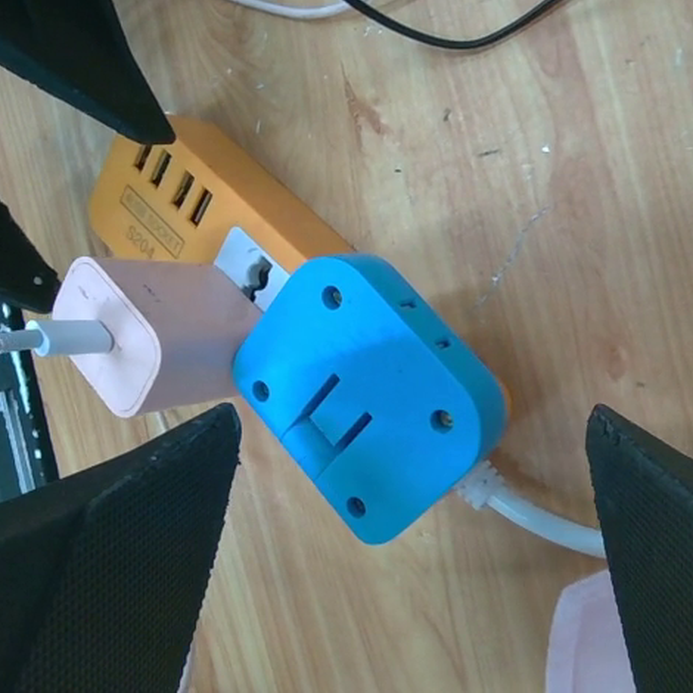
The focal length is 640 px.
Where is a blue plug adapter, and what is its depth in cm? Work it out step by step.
Position in the image: (375, 397)
Edges: (281, 291), (451, 485)
Span in the image = √((451 − 281)² + (485 − 291)²) = 258 px
Physical span ≈ 6.3 cm
Distance = focal length × physical span ÷ span in the image = 640 × 6.3 ÷ 258 = 15.6 cm
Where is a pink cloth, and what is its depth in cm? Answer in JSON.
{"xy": [587, 656], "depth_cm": 18.2}
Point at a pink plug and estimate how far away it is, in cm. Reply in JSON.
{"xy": [179, 317], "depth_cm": 16.1}
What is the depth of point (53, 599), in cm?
7.7
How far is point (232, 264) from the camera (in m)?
0.194
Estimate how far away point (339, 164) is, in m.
0.211
